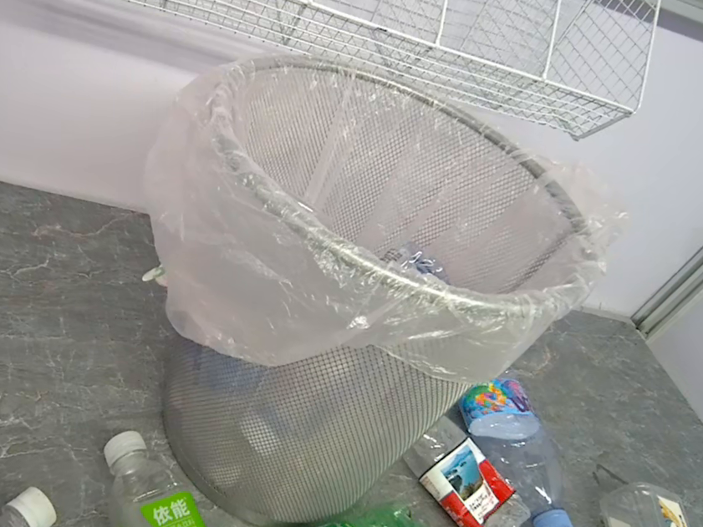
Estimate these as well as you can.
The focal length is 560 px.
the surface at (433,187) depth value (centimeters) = 51.5
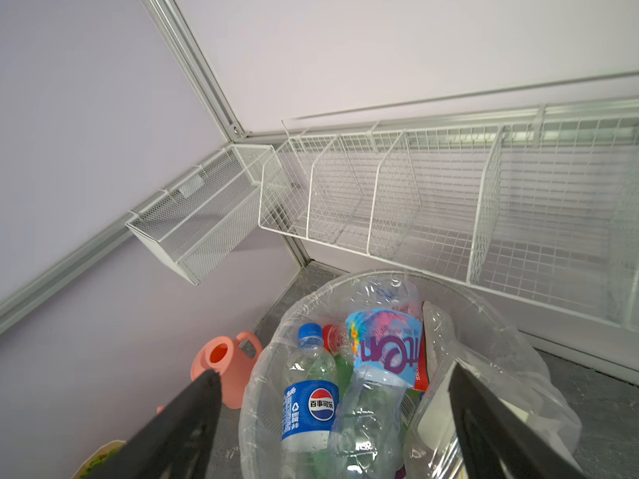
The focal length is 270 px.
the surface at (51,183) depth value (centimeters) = 43.3
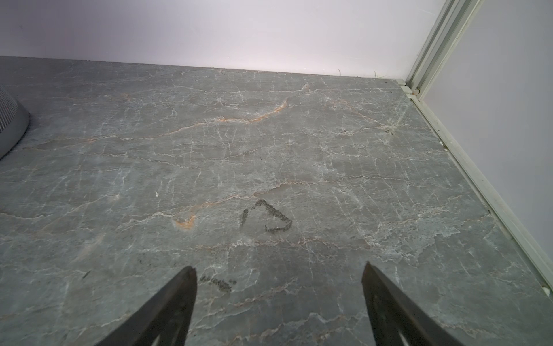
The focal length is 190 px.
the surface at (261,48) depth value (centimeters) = 37.9
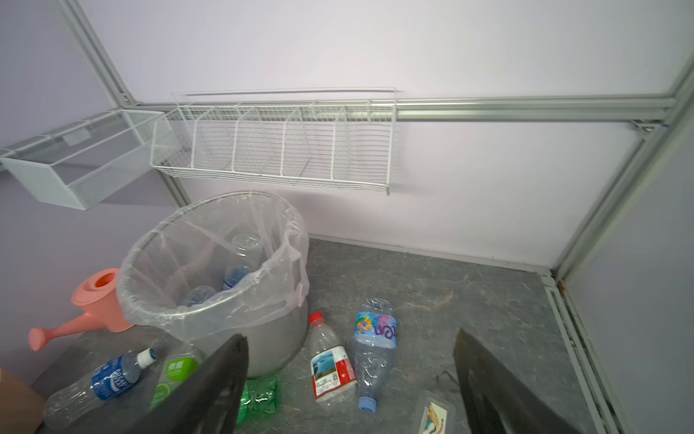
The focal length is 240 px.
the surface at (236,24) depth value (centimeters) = 48.9
